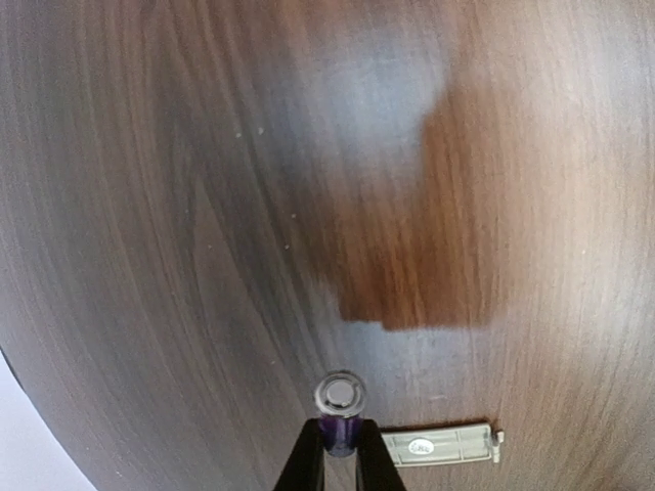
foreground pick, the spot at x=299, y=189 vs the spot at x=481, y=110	The spot at x=481, y=110.
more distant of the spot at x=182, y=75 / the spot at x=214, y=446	The spot at x=214, y=446.
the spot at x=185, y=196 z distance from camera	12.1 cm.
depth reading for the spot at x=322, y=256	11.5 cm.
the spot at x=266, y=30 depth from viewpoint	9.2 cm.
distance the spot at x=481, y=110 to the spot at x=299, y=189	6.1 cm.
